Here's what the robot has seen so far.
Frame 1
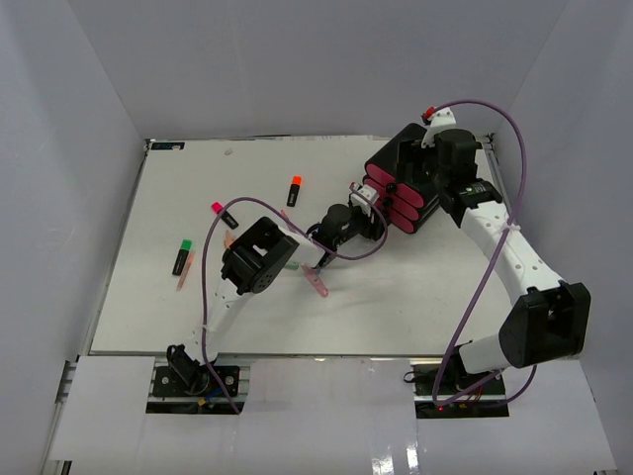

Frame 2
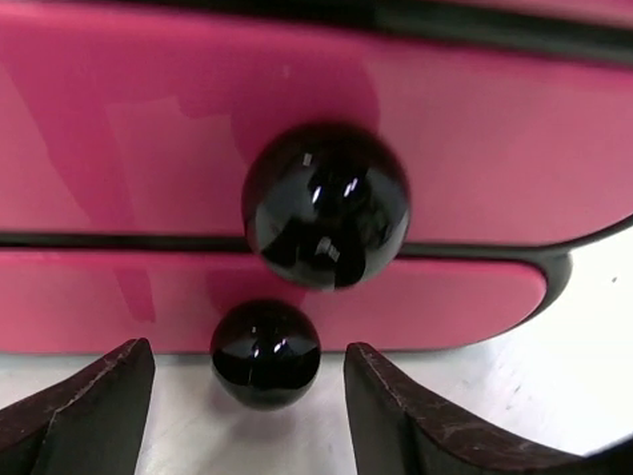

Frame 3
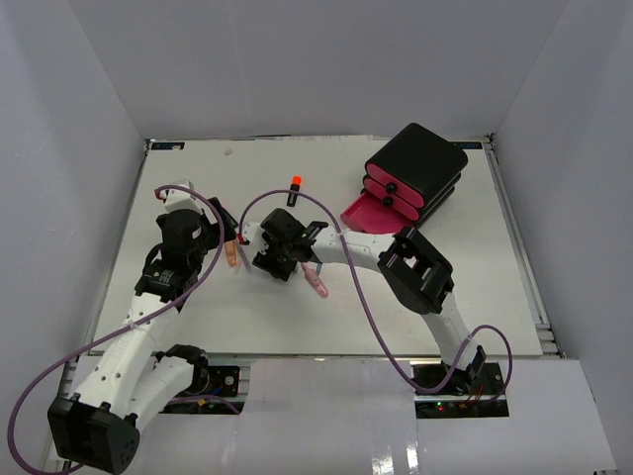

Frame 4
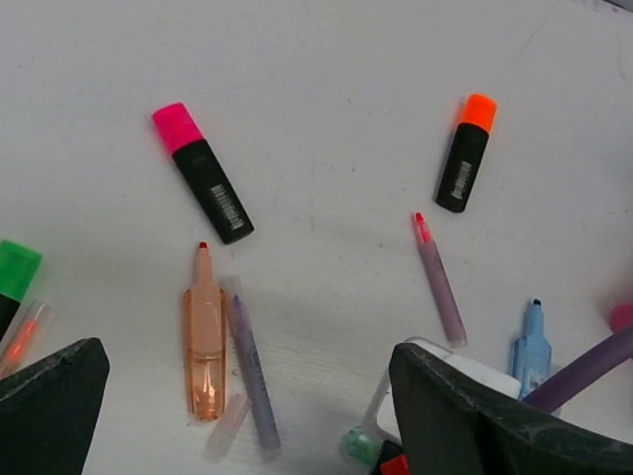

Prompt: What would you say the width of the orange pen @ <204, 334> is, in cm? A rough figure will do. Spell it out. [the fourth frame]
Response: three centimetres

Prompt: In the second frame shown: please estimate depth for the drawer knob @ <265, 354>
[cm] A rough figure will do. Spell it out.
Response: thirteen centimetres

